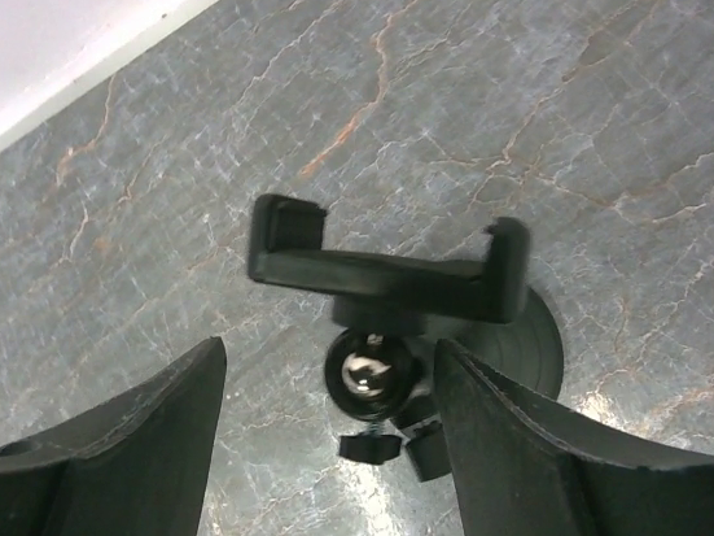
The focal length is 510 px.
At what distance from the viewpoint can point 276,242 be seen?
14.1 cm

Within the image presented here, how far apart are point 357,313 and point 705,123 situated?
0.809ft

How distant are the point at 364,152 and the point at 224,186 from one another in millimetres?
109

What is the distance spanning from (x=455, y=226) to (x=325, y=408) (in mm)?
141

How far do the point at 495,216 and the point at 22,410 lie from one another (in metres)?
0.413

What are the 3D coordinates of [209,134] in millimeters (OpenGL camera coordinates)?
(-112, 101, -382)

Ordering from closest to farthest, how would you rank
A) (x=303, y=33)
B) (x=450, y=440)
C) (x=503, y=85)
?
1. (x=450, y=440)
2. (x=503, y=85)
3. (x=303, y=33)

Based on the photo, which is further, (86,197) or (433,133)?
(86,197)

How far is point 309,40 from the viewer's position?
36.2 centimetres

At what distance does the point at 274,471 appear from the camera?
1.088 feet

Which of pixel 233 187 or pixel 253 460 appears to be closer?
pixel 253 460

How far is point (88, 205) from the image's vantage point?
41.6 cm

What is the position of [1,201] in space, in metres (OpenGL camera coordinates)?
(-0.329, 0.061, -0.453)

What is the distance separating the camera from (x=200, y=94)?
0.390 metres

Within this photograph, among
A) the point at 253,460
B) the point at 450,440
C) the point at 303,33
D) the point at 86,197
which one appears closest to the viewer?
the point at 450,440

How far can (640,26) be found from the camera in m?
0.291

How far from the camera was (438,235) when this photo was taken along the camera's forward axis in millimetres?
314

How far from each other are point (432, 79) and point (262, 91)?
0.125 meters

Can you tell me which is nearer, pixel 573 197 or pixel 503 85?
pixel 573 197

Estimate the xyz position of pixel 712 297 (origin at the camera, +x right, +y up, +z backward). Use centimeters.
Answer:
(18.1, -1.5, -26.4)

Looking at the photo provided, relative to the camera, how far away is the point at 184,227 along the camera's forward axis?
1.245ft

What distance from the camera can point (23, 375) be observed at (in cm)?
41.9

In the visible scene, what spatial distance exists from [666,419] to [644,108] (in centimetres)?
16.7
